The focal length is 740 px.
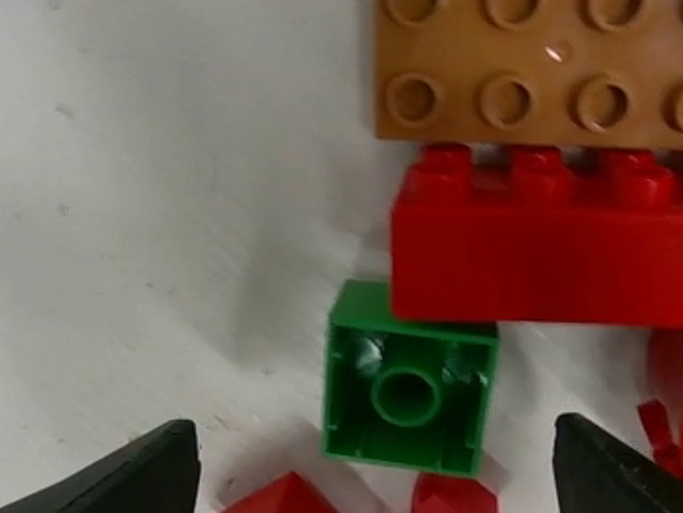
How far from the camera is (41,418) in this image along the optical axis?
18.2cm

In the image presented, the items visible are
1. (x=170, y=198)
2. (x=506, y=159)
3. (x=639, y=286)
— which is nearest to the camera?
(x=639, y=286)

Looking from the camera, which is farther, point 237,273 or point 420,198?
point 237,273

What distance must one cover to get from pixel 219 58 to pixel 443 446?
8.5 cm

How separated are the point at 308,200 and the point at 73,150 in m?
0.049

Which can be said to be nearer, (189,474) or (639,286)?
(639,286)

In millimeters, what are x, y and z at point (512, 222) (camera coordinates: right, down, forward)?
(26, -5, 113)

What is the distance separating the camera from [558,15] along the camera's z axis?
0.395 ft

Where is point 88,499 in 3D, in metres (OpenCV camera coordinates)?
(-0.034, 0.033, 0.099)

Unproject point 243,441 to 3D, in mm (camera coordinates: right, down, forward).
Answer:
(-23, 44, 174)

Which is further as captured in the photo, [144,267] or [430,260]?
[144,267]

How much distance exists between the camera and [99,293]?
166 mm

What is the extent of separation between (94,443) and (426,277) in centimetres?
10.7

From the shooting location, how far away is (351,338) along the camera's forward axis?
0.466 ft

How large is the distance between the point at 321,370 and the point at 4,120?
8.2 centimetres

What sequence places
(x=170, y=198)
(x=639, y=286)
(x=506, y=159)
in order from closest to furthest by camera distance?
(x=639, y=286) < (x=506, y=159) < (x=170, y=198)

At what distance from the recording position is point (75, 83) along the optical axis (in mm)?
150

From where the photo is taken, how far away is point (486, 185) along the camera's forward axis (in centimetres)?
12.3

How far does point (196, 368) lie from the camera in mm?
169

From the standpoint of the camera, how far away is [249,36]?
14.1 centimetres

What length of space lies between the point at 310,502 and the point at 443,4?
11.1 centimetres

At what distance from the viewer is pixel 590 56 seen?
4.77 inches

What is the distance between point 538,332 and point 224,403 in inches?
2.89
